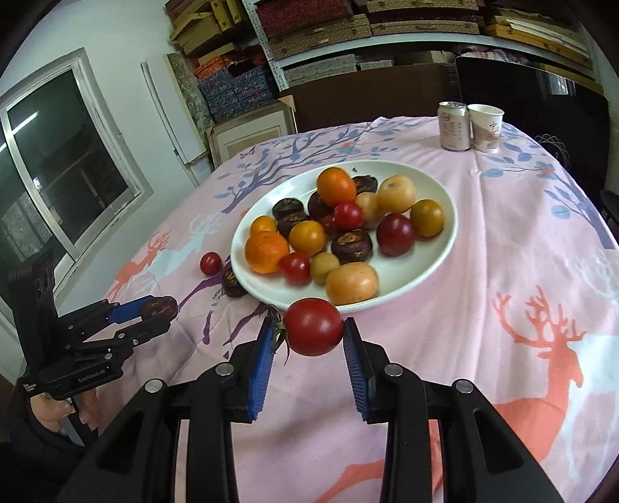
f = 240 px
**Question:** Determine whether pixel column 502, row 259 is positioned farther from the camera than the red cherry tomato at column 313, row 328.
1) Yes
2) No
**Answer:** 1

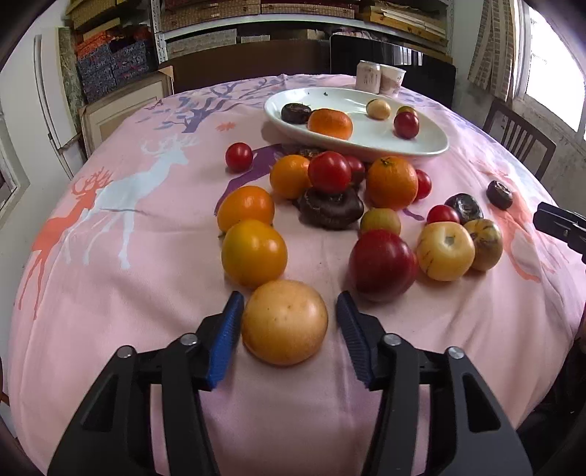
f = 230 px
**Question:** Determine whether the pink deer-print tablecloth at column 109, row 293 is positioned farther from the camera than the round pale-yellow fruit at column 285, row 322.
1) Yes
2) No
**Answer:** 1

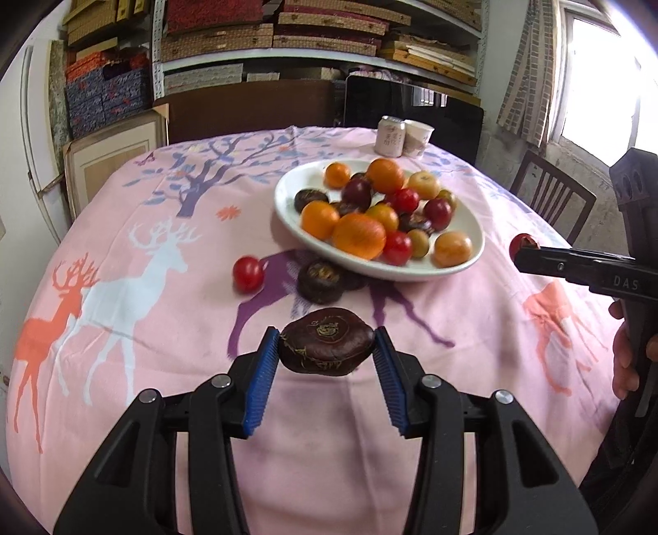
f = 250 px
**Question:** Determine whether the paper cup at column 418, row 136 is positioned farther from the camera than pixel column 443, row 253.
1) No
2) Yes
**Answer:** 2

